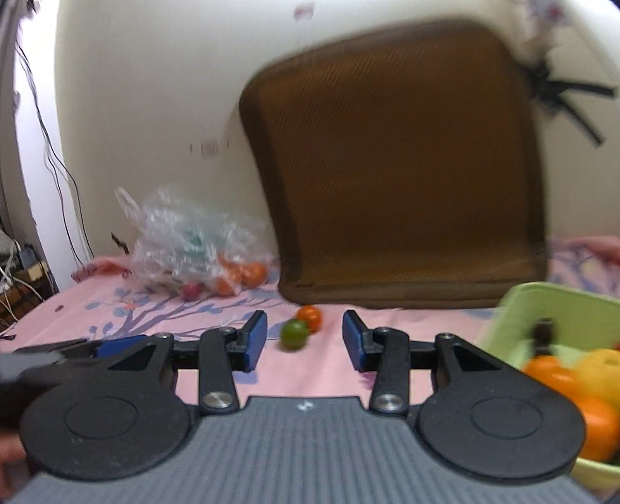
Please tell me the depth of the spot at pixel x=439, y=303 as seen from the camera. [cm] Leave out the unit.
30.2
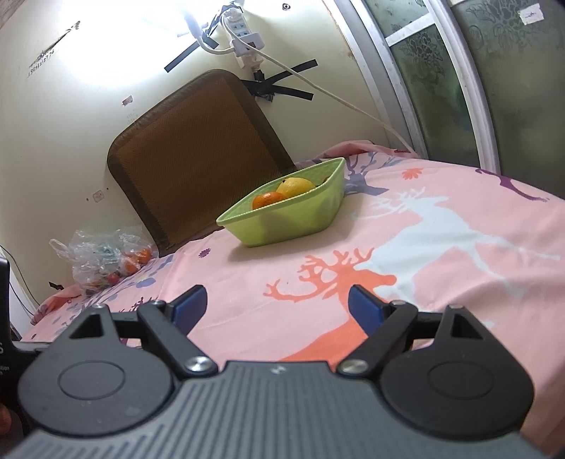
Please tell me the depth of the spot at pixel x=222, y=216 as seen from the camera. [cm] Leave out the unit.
38.5
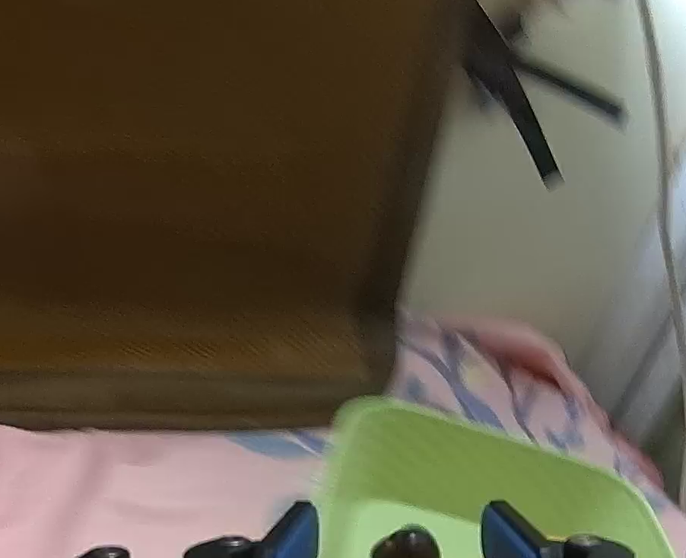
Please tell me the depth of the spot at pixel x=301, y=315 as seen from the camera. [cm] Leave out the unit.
38.9
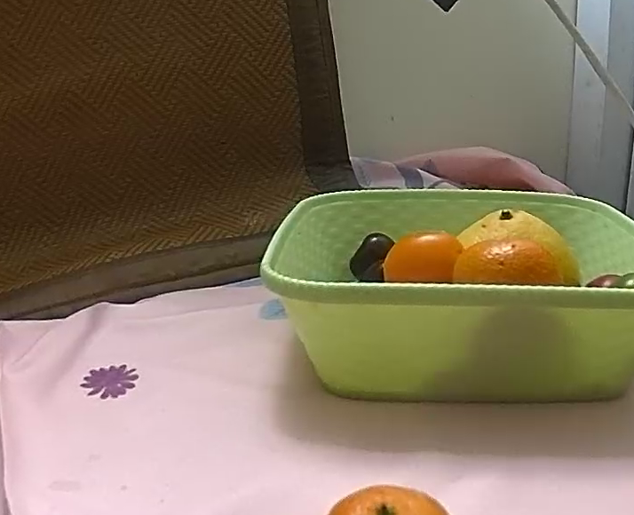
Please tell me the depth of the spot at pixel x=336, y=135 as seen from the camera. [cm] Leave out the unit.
51.4
